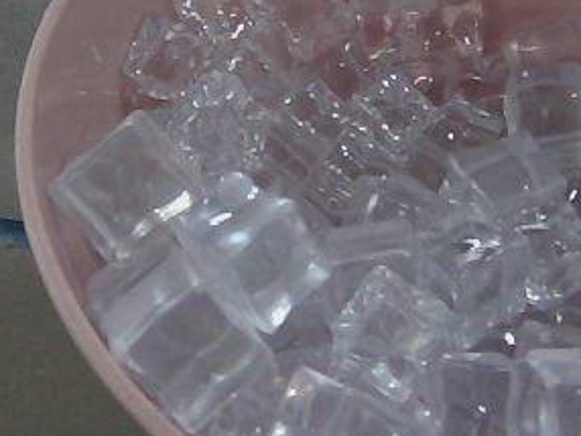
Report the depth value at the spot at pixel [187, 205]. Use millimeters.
It's 219 millimeters away.
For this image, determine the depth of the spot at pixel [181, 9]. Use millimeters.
248 millimeters from the camera.
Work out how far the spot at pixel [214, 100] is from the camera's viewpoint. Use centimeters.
I'd say 23.8 centimeters.
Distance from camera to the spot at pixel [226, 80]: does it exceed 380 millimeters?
no
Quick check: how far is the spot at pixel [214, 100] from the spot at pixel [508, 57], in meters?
Roughly 0.087 meters in a straight line.
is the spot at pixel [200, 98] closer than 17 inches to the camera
yes
